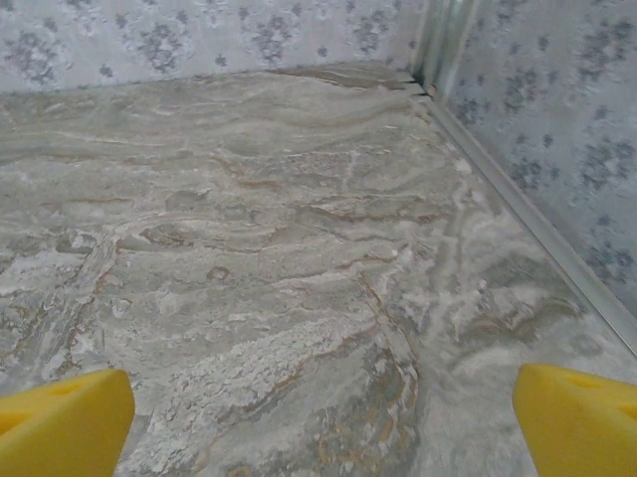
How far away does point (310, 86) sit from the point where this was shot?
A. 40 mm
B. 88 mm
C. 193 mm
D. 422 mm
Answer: D
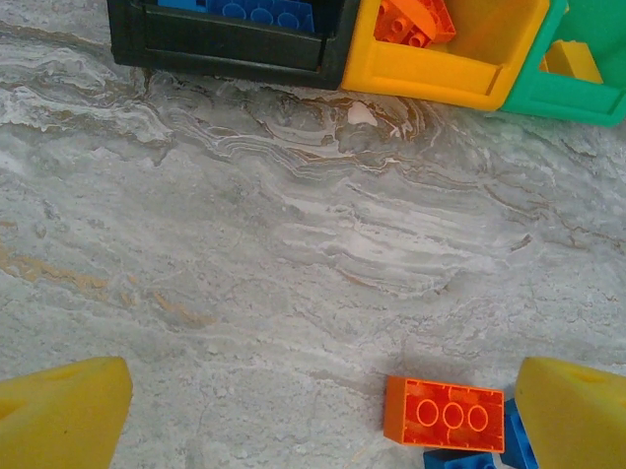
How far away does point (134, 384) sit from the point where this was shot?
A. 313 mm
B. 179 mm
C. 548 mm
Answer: B
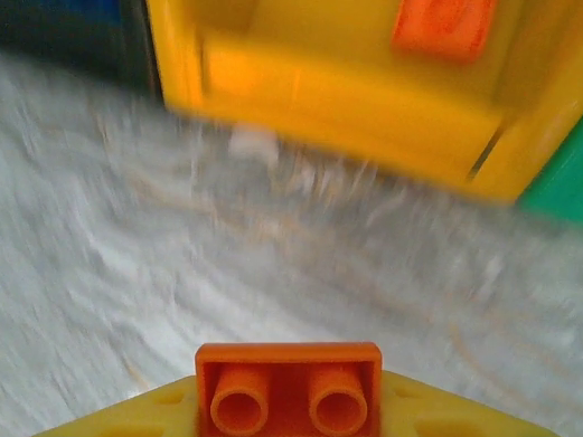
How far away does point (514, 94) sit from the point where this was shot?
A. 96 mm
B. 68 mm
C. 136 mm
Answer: C
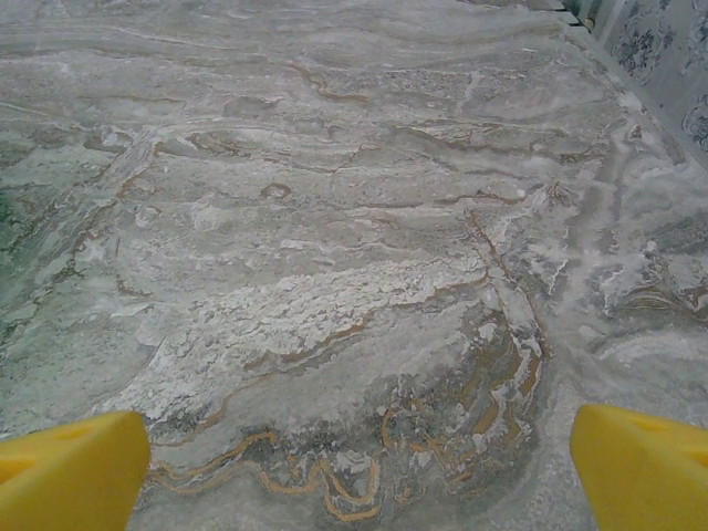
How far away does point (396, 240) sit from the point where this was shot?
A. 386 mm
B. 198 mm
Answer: B
